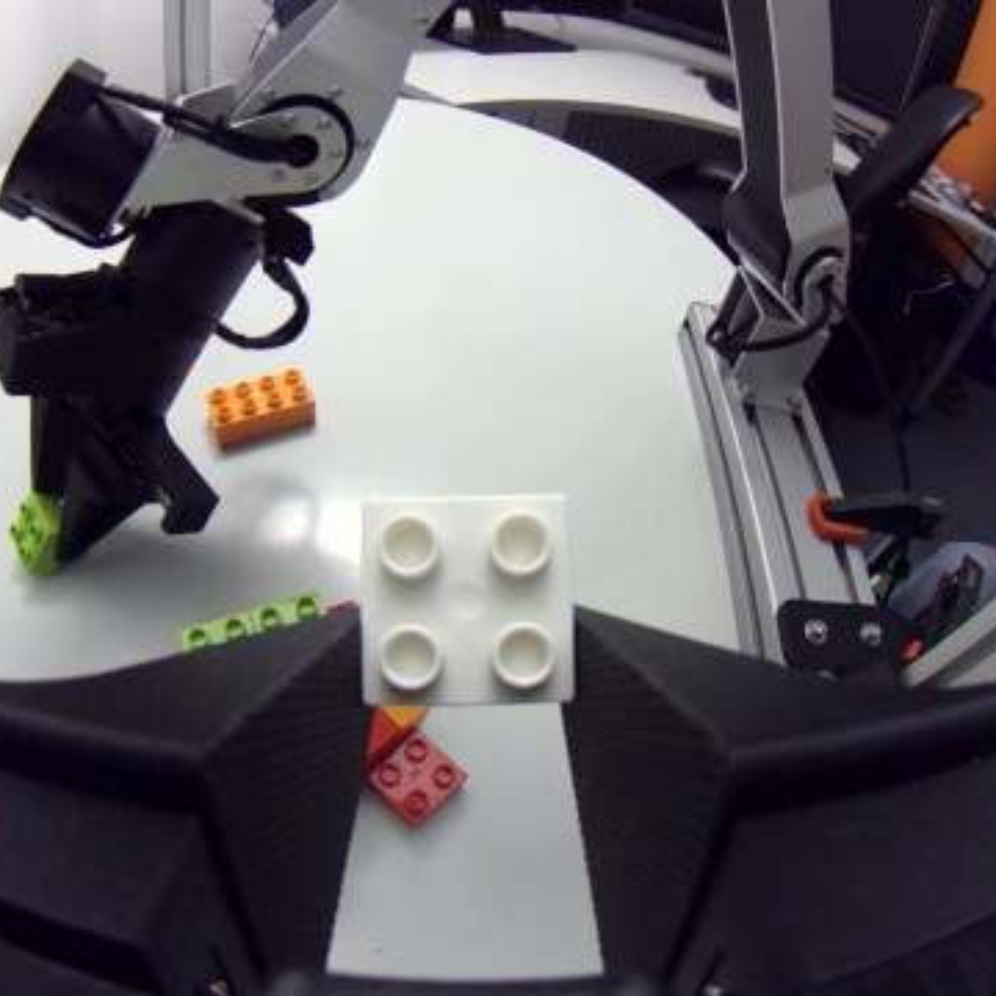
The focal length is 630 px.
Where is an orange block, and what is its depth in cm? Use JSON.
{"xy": [261, 405], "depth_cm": 36.0}
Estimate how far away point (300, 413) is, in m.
0.370
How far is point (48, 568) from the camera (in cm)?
28.1
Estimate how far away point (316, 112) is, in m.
0.217
